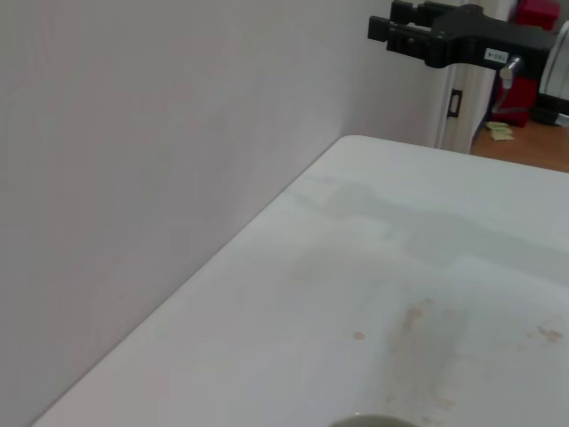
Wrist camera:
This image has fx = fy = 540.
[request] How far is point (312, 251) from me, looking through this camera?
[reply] 54.3 cm
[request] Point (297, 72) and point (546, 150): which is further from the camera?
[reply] point (546, 150)
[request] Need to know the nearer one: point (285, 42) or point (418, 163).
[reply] point (285, 42)
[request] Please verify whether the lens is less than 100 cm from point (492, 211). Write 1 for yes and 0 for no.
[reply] 1
